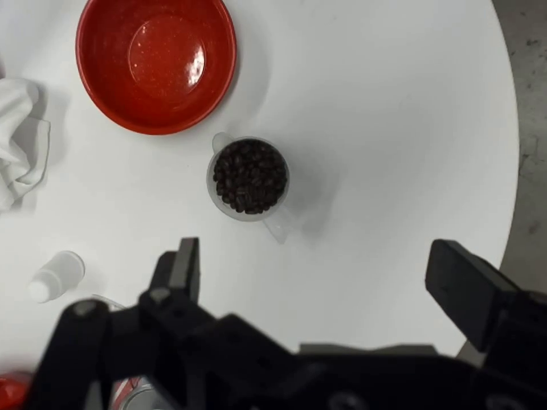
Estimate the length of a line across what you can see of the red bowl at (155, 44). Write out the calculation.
True span ≈ 15.9 cm
Edges: (78, 67), (234, 67)
Span in pixels = 234 - 78 = 156 px
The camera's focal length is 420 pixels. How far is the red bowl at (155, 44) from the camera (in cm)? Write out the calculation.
Distance = focal length × true span / span in pixels = 420 × 15.9 / 156 = 42.8 cm
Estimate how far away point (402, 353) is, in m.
0.097
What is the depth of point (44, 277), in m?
0.461
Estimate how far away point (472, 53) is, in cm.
44.0
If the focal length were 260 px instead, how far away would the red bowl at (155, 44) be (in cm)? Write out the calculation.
Distance = focal length × true span / span in pixels = 260 × 15.9 / 156 = 26.5 cm
